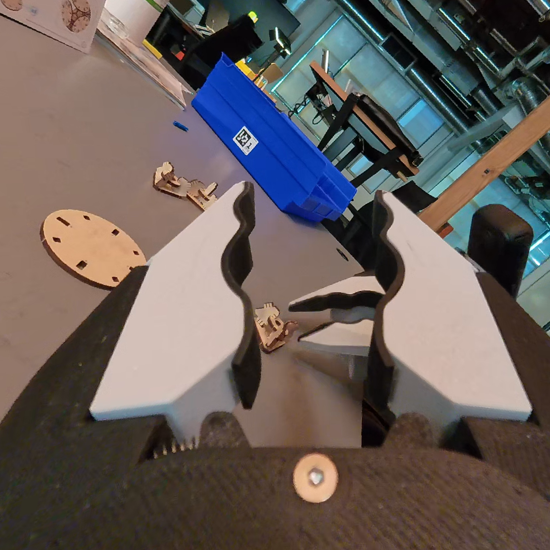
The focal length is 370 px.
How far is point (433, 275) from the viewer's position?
0.286ft

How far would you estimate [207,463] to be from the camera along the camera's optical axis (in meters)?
0.06

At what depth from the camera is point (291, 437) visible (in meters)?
0.21

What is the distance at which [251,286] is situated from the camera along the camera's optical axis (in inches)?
12.17

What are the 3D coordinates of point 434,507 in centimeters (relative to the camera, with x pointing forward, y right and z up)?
(5.0, 2.1, -2.9)

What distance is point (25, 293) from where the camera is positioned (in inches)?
6.22

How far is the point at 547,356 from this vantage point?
68 millimetres

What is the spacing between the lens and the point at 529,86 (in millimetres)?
3230

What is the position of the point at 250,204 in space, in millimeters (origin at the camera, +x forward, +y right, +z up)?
(124, -7, 25)

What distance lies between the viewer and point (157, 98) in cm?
50.2

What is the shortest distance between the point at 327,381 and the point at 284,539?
24.7 centimetres

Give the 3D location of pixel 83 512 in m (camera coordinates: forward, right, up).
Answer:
(0.055, -0.023, -0.029)

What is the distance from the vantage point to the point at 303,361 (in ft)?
0.94
